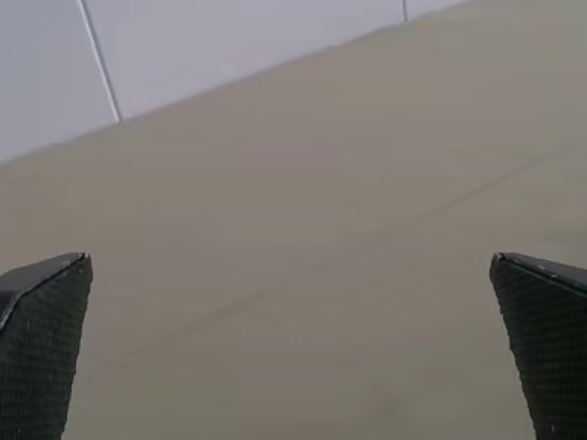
Q1. From this vantage point, how far off is the point at (55, 335), in centimeters?
A1. 8.4 cm

Q2. Which of these two is further from the camera: the point at (78, 288), the point at (9, 437)?
A2. The point at (78, 288)

Q3. depth of the point at (461, 220)
(Unit: centimeters)
A3. 32.0 cm

Q4. Tell me which of the point at (395, 32) and the point at (197, 328) is more distant from the lens.
A4. The point at (395, 32)

Q5. What's the z-distance of the point at (156, 98) from the camera, in centimeters?
A5. 63.6 cm

